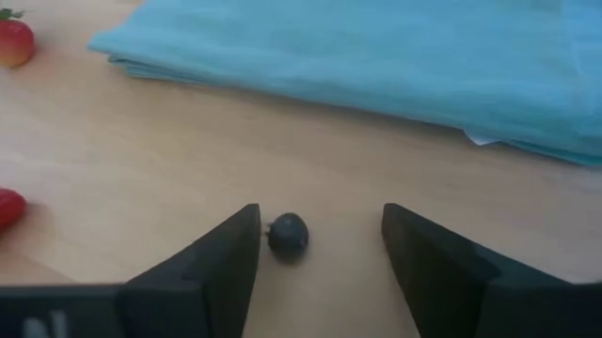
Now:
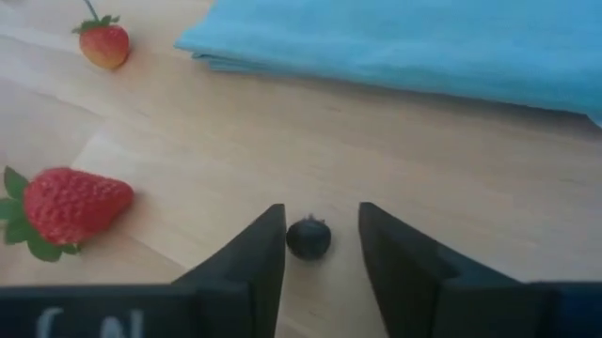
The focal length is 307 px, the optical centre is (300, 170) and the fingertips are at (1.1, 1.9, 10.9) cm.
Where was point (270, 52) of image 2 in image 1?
[192, 60]
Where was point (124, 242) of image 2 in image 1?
[11, 260]
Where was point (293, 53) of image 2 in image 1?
[215, 63]
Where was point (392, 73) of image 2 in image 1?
[307, 87]
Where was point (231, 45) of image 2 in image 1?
[152, 51]
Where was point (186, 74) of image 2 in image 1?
[99, 79]
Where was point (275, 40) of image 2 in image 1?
[196, 49]
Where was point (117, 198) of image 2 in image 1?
[4, 208]
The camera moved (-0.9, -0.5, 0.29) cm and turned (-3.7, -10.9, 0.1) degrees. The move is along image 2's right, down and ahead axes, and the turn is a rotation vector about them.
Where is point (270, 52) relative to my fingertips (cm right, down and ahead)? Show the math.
Same point in image 1: (192, 60)
Lens distortion: small
Without the rotation = (192, 60) rotated by (3.7, 10.9, -0.1) degrees = (252, 43)
Shift in x = 252 - 270 = -18 px
Pixels from centre = 252 - 300 = -48 px
Depth = (focal length * move right - pixels from centre * move ahead) / shift = (307 * (-0.9) - (-48) * 0.29) / (-18) = (-276.3 - (-13.92)) / (-18) = -262.38 / (-18) = 14.6 cm
Right of the camera = (x - centre x) * depth / focal length = (270 - 300) * 14.6 / 307 = -1.4 cm
Down from the camera = (y - centre y) * depth / focal length = (52 - 170) * 14.6 / 307 = -5.6 cm
Offset = (right, down, depth) - fingertips = (-1.4, -5.6, 14.6) - (1.1, 1.9, 10.9) = (-2.5, -7.5, 3.7) cm
Between the fingers? no
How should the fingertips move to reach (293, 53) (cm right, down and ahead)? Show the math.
Same point in image 1: (215, 63)
Lens distortion: small
Without the rotation = (215, 63) rotated by (3.7, 10.9, -0.1) degrees = (274, 44)
Shift in x = 274 - 293 = -19 px
Pixels from centre = 274 - 300 = -26 px
Depth = (focal length * move right - pixels from centre * move ahead) / shift = (307 * (-0.9) - (-26) * 0.29) / (-19) = (-276.3 - (-7.54)) / (-19) = -268.76 / (-19) = 14.1 cm
Right of the camera = (x - centre x) * depth / focal length = (293 - 300) * 14.1 / 307 = -0.3 cm
Down from the camera = (y - centre y) * depth / focal length = (53 - 170) * 14.1 / 307 = -5.4 cm
Offset = (right, down, depth) - fingertips = (-0.3, -5.4, 14.1) - (1.1, 1.9, 10.9) = (-1.4, -7.3, 3.2) cm
Between the fingers? no
